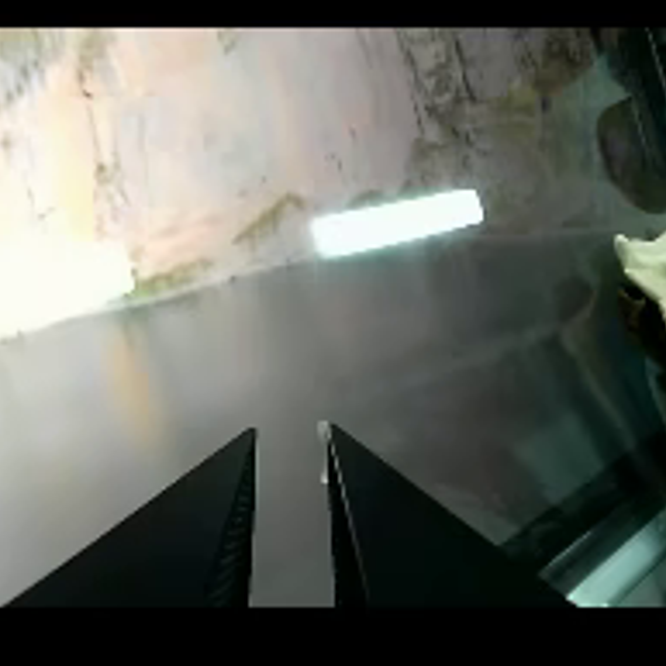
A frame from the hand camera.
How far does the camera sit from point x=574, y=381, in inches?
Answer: I'd estimate 33.1 inches.
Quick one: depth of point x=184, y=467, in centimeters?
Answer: Its depth is about 50.9 centimeters.
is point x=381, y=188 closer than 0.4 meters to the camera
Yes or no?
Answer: No.
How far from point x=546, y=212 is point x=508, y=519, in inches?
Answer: It's about 12.7 inches.
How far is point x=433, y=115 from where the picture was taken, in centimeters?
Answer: It's roughly 75.7 centimeters from the lens.
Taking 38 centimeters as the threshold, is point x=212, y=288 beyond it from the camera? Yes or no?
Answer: Yes.
